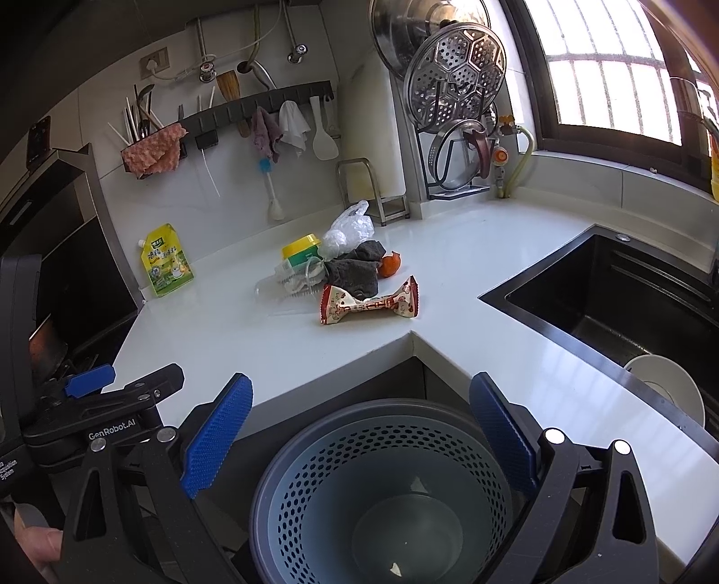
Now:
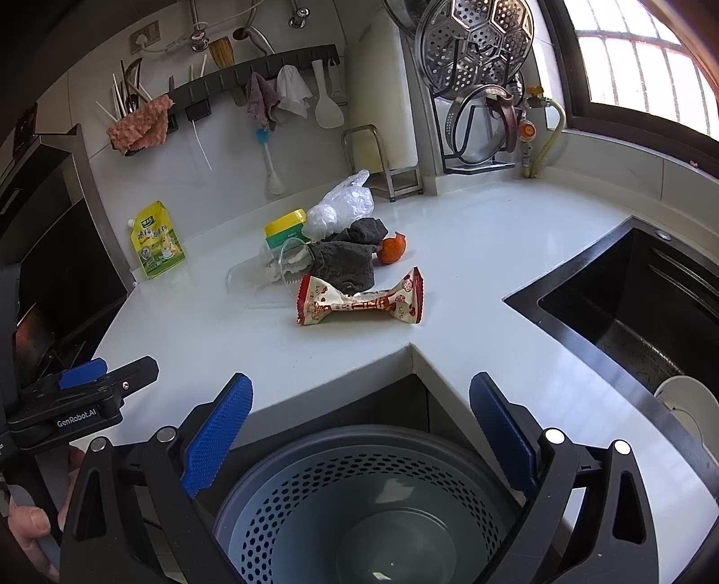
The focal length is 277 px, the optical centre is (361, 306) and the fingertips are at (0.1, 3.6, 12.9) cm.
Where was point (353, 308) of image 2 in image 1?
[367, 307]
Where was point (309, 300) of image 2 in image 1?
[330, 304]
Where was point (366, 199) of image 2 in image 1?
[368, 225]
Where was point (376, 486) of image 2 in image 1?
[387, 462]
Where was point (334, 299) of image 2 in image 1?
[350, 303]
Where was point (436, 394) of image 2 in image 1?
[433, 368]
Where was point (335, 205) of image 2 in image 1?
[344, 230]
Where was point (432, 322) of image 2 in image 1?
[427, 316]
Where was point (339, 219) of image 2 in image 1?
[348, 242]
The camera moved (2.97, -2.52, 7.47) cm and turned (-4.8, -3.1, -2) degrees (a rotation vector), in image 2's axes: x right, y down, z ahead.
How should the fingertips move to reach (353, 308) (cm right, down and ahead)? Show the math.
In image 1: (367, 307)
Lens distortion: small
Without the rotation = (367, 307) rotated by (4.8, 3.1, 2) degrees = (382, 284)
Parallax in x = 382 - 353 = 29 px
Pixels from centre = 382 - 361 = 21 px
Depth = (focal length × move right - pixels from centre × move ahead) / parallax = (277 × 2.97 - 21 × 7.47) / 29 = (822.69 - 156.87) / 29 = 665.82 / 29 = 23.0 cm
Right of the camera = (x - centre x) × depth / focal length = (353 - 361) × 23.0 / 277 = -0.7 cm
Down from the camera = (y - centre y) × depth / focal length = (308 - 306) × 23.0 / 277 = 0.2 cm
Offset = (right, down, depth) - fingertips = (-0.7, 0.2, 23.0) - (0.1, 3.6, 12.9) = (-0.8, -3.4, 10.1) cm
Is that point where the fingertips would close? no
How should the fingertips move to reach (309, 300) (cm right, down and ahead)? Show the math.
In image 1: (330, 304)
Lens distortion: small
Without the rotation = (330, 304) rotated by (4.8, 3.1, 2) degrees = (345, 280)
Parallax in x = 345 - 309 = 36 px
Pixels from centre = 345 - 361 = -16 px
Depth = (focal length × move right - pixels from centre × move ahead) / parallax = (277 × 2.97 - (-16) × 7.47) / 36 = (822.69 - (-119.52)) / 36 = 942.21 / 36 = 26.2 cm
Right of the camera = (x - centre x) × depth / focal length = (309 - 361) × 26.2 / 277 = -4.9 cm
Down from the camera = (y - centre y) × depth / focal length = (300 - 306) × 26.2 / 277 = -0.6 cm
Offset = (right, down, depth) - fingertips = (-4.9, -0.6, 26.2) - (0.1, 3.6, 12.9) = (-5.0, -4.2, 13.3) cm
Is that point where the fingertips would close? no
